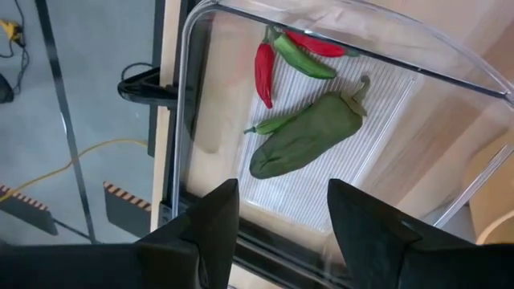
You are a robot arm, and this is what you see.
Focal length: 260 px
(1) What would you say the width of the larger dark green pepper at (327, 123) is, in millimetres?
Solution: Approx. 38 mm.
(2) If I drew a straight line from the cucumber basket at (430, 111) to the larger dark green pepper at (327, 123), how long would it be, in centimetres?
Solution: Approx. 8.4 cm.
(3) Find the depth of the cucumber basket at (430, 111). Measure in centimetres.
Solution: Approx. 20.4 cm.
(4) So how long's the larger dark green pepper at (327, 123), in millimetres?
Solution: Approx. 123 mm.
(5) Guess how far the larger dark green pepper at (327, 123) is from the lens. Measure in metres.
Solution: Approx. 0.200 m.
